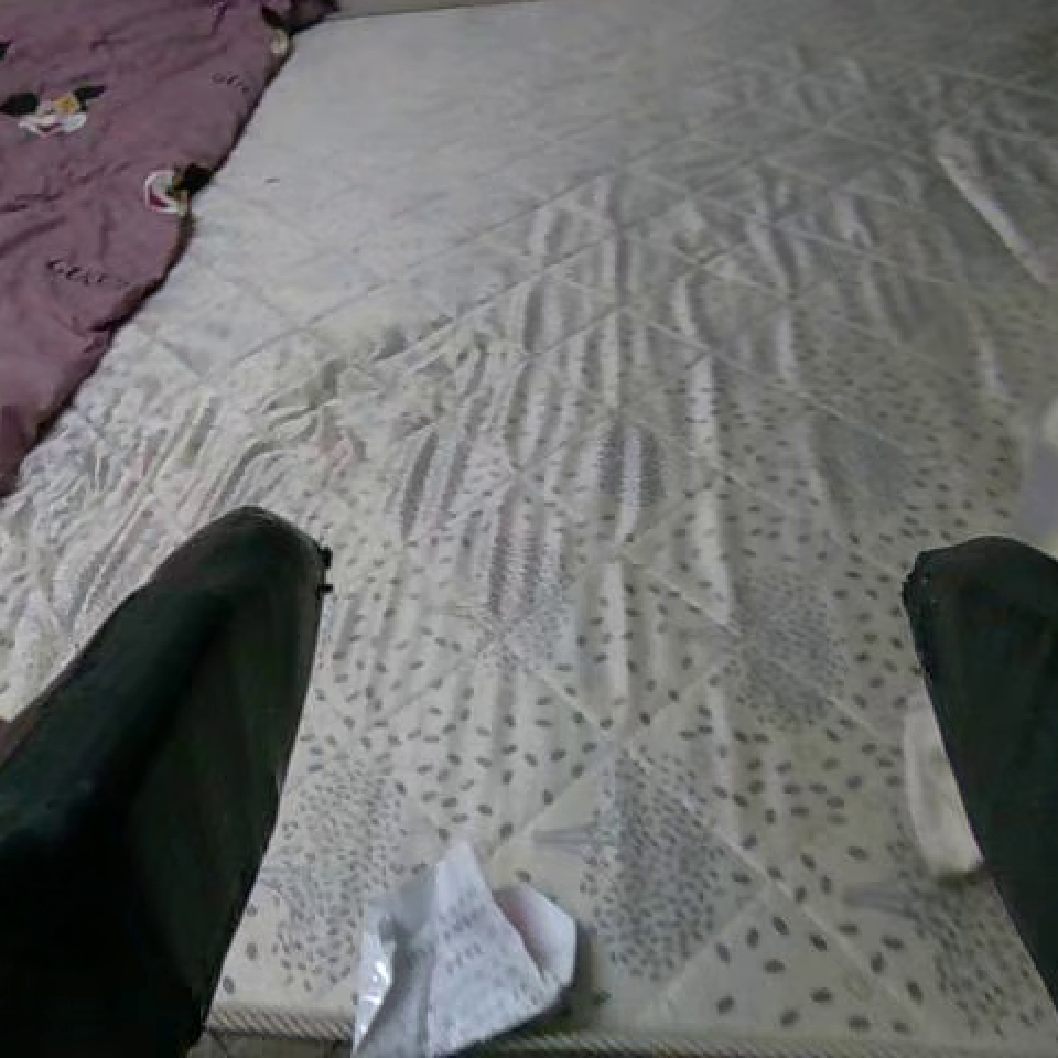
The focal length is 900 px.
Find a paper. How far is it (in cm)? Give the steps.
Location: (468, 962)
Opposite edges: (360, 948), (576, 948)
Apparent size = 576 - 360 = 216 px
Real size: about 9.3 cm
Distance from the camera = focal length * real size / apparent size = 900 * 9.3 / 216 = 38.8 cm
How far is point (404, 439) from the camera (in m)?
0.656
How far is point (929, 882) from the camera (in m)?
0.407
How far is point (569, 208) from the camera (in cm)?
85.3
